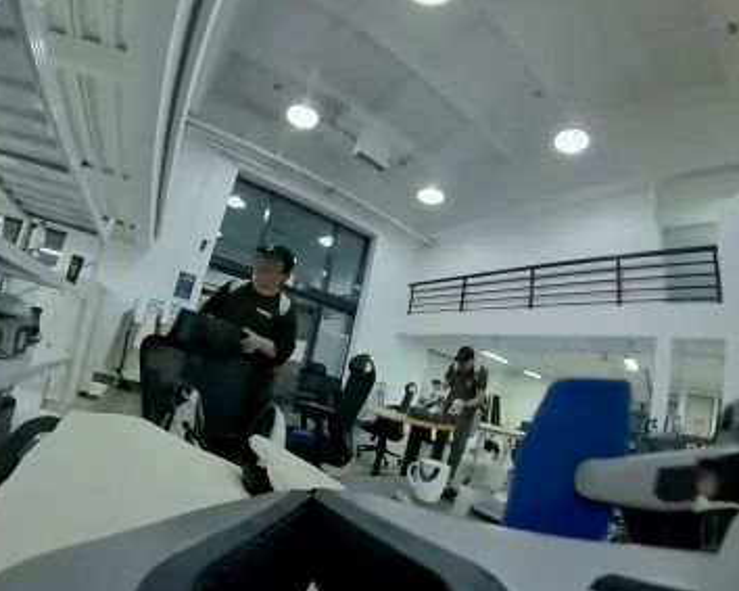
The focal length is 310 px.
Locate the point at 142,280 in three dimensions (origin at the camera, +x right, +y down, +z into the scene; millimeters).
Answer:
(-3741, -350, 4445)

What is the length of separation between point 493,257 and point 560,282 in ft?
5.306

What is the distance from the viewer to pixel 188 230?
500.2 centimetres

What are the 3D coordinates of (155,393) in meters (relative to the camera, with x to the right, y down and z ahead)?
(-0.815, 0.366, 0.989)

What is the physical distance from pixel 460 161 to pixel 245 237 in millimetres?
4687

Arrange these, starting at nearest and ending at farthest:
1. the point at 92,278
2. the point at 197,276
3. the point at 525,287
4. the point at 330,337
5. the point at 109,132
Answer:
the point at 92,278 < the point at 109,132 < the point at 197,276 < the point at 525,287 < the point at 330,337

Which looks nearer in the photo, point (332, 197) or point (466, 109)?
point (466, 109)

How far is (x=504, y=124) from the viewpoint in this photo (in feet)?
18.020

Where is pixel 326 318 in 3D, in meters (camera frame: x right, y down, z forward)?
(-0.941, 0.501, 6.954)

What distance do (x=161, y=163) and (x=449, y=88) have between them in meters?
4.744

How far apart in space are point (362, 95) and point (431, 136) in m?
1.559

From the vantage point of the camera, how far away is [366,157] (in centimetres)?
550.2

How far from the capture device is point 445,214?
809.6 centimetres

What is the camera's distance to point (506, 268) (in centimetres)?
648.8

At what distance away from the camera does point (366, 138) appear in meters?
5.502

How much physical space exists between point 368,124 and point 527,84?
2.770 m

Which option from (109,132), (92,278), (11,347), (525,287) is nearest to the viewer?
(11,347)

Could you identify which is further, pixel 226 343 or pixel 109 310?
pixel 109 310

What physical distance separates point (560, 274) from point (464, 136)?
3.105m

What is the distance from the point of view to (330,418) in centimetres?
207.9

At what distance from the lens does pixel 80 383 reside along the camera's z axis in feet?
11.758

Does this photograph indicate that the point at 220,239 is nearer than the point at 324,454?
No

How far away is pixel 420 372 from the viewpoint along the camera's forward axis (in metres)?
7.844
